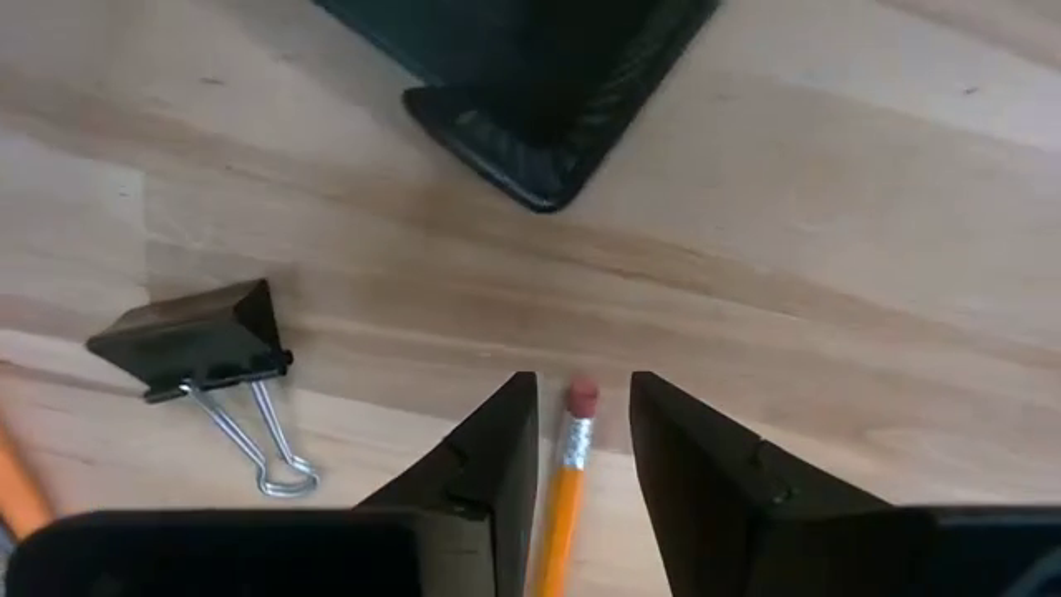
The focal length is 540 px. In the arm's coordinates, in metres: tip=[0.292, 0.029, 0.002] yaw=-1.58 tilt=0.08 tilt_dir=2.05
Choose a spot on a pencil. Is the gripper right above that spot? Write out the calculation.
Pencil: pixel (584, 392)
Where the gripper would land: (591, 362)
Error right in the image ≈ -0.002 m
Error up in the image ≈ -0.007 m
Image right, in the arm's axes = (cos(yaw), sin(yaw)) = (cos(-1.58), sin(-1.58)) = (-0.009, -1.000)
Image up, in the arm's axes = (-sin(yaw), cos(yaw)) = (1.000, -0.009)
Move = error right × image right + error up × image up = -0.002 × (-0.009, -1.000) + (-0.007) × (1.000, -0.009) = (-0.007, 0.002) m
Target = tip + move = (0.292, 0.029) + (-0.007, 0.002) = (0.285, 0.031) m
Length of the move = √((-0.007)² + 0.002²) = 0.007 m
Lined up (within 0.02 m)? 0.007 < 0.02, so yes
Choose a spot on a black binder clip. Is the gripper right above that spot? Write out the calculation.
Black binder clip: pixel (193, 342)
Where the gripper would land: (591, 362)
Error right in the image ≈ -0.080 m
Error up in the image ≈ 0.009 m
Image right, in the arm's axes = (cos(yaw), sin(yaw)) = (cos(-1.58), sin(-1.58)) = (-0.009, -1.000)
Image up, in the arm's axes = (-sin(yaw), cos(yaw)) = (1.000, -0.009)
Move = error right × image right + error up × image up = -0.080 × (-0.009, -1.000) + 0.009 × (1.000, -0.009) = (0.010, 0.080) m
Target = tip + move = (0.292, 0.029) + (0.010, 0.080) = (0.302, 0.109) m
Length of the move = √(0.010² + 0.080²) = 0.081 m
Lined up (within 0.02 m)? 0.081 ≥ 0.02, so no
